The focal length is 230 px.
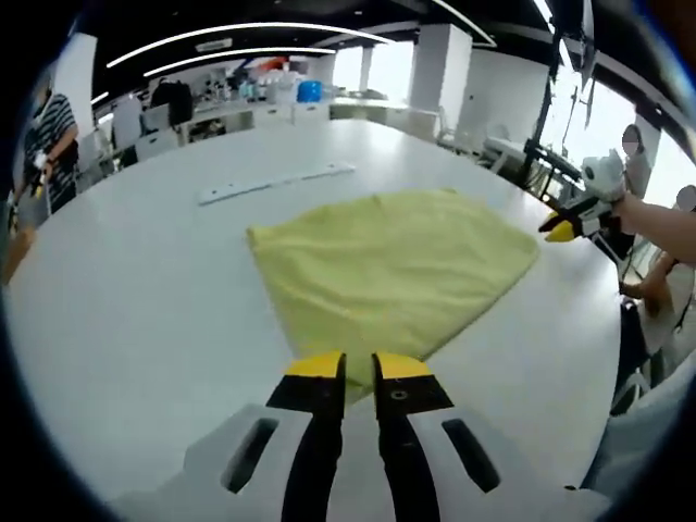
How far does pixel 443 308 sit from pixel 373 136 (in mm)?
673

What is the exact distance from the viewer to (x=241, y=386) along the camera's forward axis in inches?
4.91

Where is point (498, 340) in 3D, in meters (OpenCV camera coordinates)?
(0.124, 0.075, 0.165)

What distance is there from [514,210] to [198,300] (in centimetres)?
53.2

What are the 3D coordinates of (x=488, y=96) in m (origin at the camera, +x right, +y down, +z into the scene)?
(2.417, -2.937, 2.960)

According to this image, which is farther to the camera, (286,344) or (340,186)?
(340,186)

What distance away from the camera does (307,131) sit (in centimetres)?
70.5

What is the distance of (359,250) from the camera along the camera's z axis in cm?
23.3

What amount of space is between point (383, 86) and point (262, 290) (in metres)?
5.52

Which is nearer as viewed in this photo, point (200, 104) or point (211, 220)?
point (211, 220)

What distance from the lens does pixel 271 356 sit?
0.15 meters

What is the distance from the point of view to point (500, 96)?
9.097ft

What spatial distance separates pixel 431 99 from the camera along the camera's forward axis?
10.184 ft

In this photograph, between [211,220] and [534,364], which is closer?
[534,364]

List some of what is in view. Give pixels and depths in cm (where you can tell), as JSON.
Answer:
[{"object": "white table", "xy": [131, 315]}, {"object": "yellow garment", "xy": [392, 272], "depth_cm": 21.5}]

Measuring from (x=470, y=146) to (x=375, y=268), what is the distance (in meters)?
3.46

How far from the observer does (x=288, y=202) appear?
1.015 ft

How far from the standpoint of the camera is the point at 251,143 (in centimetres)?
57.7
